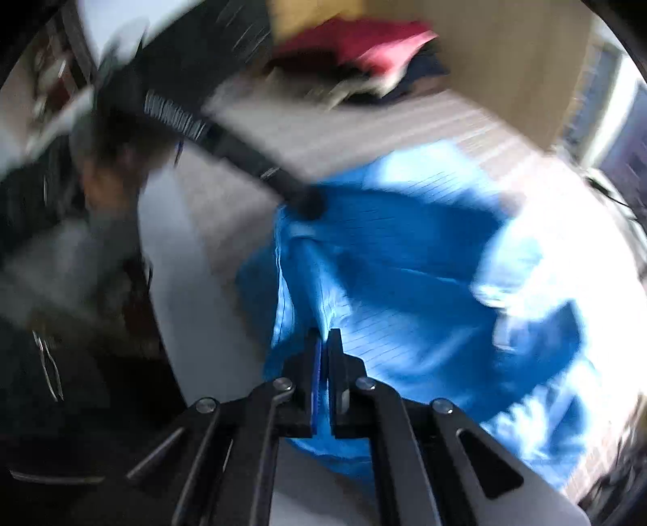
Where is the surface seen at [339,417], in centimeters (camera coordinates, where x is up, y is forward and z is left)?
(-4.8, 7.1, -0.5)

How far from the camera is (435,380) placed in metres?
0.172

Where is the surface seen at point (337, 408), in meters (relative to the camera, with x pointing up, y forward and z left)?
(-0.047, 0.075, -0.004)

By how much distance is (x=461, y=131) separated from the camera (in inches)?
14.51

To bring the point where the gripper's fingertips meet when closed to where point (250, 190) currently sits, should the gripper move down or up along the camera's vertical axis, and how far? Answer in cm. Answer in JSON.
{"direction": "up", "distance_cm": 14.8}

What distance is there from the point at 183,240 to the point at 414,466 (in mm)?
343

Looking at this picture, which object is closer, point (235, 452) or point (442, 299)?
point (235, 452)

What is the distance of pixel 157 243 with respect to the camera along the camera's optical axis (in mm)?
297

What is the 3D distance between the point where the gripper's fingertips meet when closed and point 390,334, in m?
0.081

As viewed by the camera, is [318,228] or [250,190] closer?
[318,228]

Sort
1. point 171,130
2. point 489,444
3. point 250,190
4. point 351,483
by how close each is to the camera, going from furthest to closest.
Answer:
point 250,190, point 351,483, point 171,130, point 489,444

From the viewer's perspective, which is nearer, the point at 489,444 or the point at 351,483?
the point at 489,444

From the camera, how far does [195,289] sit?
0.263 metres

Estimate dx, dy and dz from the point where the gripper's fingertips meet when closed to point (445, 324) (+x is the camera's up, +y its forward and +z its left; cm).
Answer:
(-0.8, 5.7, -10.0)

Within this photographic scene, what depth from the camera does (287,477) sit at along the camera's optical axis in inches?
6.67

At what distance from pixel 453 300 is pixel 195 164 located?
1.464 feet

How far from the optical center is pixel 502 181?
0.303m

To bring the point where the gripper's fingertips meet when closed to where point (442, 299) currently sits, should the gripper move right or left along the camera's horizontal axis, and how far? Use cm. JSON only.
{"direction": "right", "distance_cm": 9.6}

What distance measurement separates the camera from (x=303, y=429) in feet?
0.224

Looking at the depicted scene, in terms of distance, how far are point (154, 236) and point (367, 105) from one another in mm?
452

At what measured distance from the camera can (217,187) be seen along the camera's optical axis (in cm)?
34.0

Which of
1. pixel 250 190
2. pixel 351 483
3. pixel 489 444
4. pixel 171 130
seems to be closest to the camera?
pixel 489 444

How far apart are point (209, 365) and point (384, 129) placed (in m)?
0.438

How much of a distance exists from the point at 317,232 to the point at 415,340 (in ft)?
0.377

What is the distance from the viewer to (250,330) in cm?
23.7

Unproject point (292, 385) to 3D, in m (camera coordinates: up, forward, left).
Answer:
(-0.041, 0.082, 0.011)

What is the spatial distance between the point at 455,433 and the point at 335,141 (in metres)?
0.408
